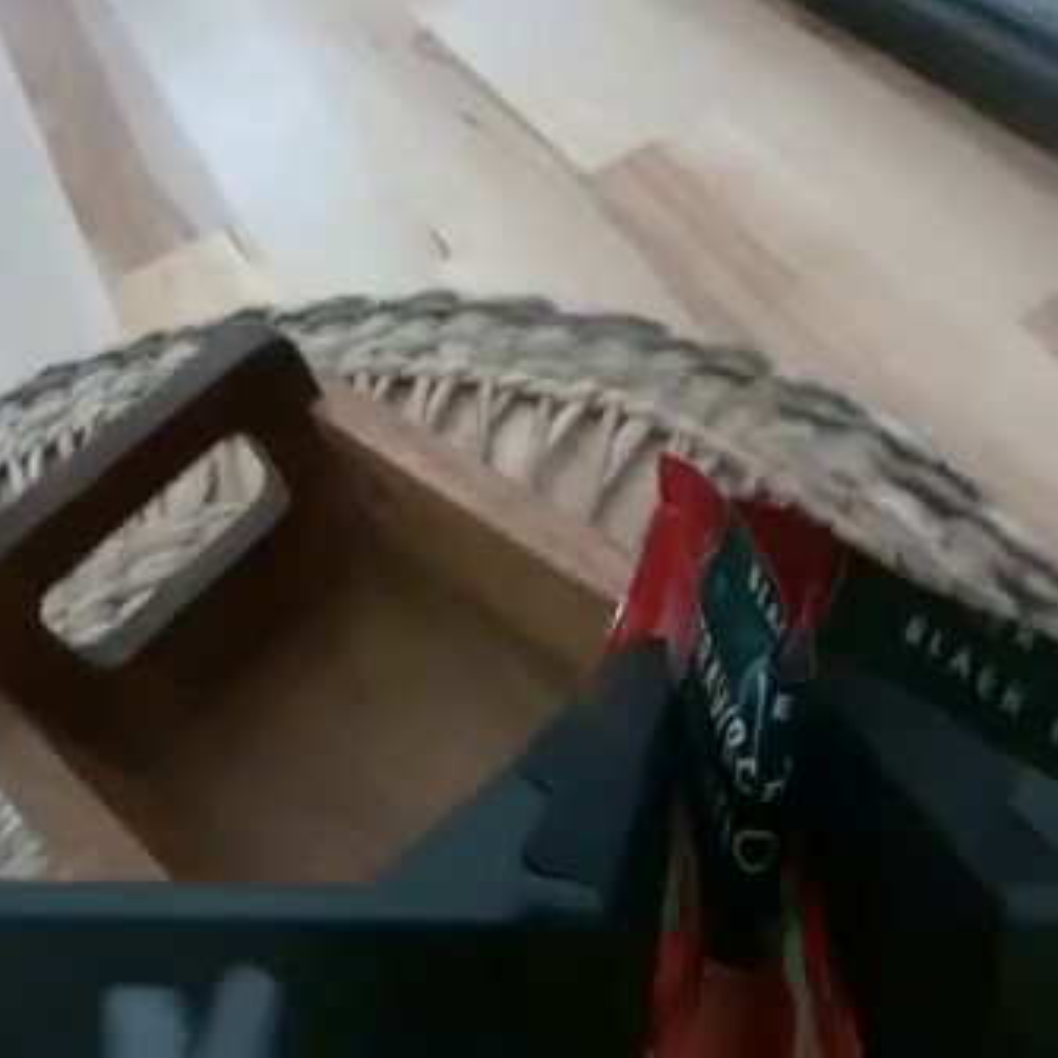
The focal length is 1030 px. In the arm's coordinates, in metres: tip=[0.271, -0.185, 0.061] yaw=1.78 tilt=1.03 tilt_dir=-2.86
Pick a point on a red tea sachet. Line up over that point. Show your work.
Red tea sachet: pixel (731, 750)
Going straight down, the gripper lands at: (754, 889)
Offset right in the image ≈ 0.001 m
Offset up in the image ≈ -0.016 m (measured in the arm's xy plane; from this camera angle, the point appears above the landing spot)
Image right, in the arm's axes = (cos(yaw), sin(yaw)) = (cos(1.78), sin(1.78)) = (-0.208, 0.978)
Image up, in the arm's axes = (-sin(yaw), cos(yaw)) = (-0.978, -0.208)
Move = offset right × image right + offset up × image up = 0.001 × (-0.208, 0.978) + (-0.016) × (-0.978, -0.208) = (0.015, 0.004) m
New position = tip + move = (0.271, -0.185) + (0.015, 0.004) = (0.286, -0.181) m
Length of the move = √(0.015² + 0.004²) = 0.016 m
Lined up already (within 0.02 m)? 0.016 < 0.02, so yes
